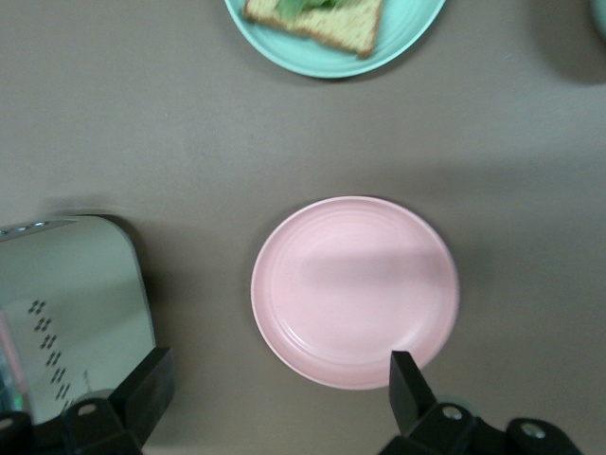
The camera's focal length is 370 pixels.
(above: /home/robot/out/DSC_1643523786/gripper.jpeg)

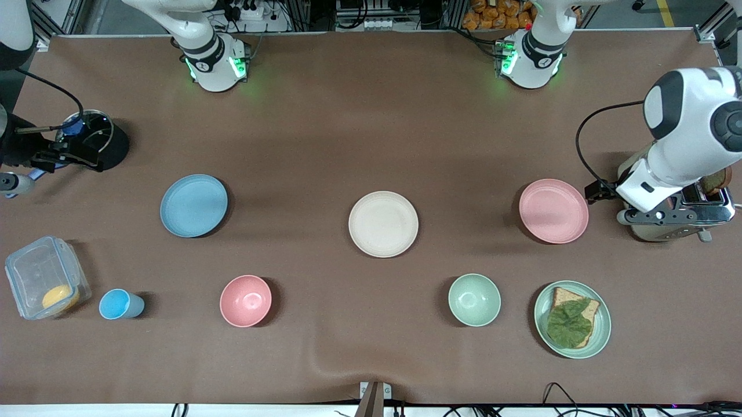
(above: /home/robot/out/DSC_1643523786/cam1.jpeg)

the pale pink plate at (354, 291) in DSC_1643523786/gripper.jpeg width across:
21 cm
